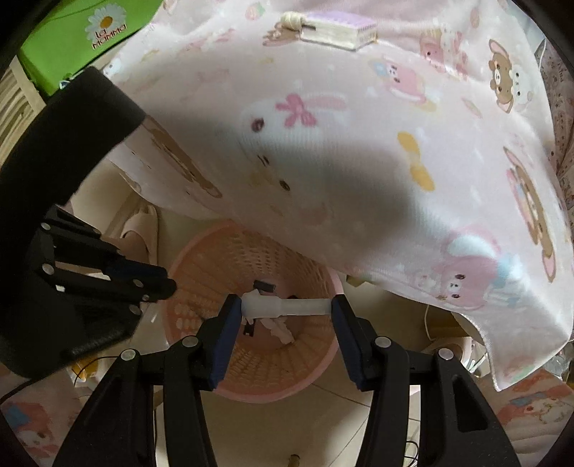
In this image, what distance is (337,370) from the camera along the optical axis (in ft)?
1.37

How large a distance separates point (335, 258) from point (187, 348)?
0.382 feet

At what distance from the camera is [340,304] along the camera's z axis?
0.11m

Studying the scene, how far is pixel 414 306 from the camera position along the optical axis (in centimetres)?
44.8

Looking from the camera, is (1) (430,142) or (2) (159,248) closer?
(1) (430,142)

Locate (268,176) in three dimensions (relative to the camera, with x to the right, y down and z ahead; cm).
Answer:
(-0.9, -3.2, 10.4)

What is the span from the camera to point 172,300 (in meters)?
0.27

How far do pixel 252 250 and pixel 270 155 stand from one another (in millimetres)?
292

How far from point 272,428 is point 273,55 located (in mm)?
609

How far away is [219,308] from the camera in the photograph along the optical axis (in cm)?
41.9

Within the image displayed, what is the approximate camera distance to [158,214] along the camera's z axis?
21.96 inches

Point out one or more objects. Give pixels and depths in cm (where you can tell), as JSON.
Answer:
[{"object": "purple notepad", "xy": [341, 30]}, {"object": "thread spool", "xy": [292, 19]}, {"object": "white tube", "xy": [287, 306], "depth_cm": 12.8}, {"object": "pink cartoon tablecloth", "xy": [358, 143], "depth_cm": 8.0}, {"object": "green box", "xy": [83, 39]}]

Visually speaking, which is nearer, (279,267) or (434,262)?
(434,262)

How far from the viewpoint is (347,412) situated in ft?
1.23

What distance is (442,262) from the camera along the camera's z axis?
0.08m

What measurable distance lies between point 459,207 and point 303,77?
0.11 metres

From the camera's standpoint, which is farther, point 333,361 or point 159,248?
point 159,248

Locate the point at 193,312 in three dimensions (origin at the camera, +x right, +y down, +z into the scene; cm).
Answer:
(-15.2, 11.3, 32.2)
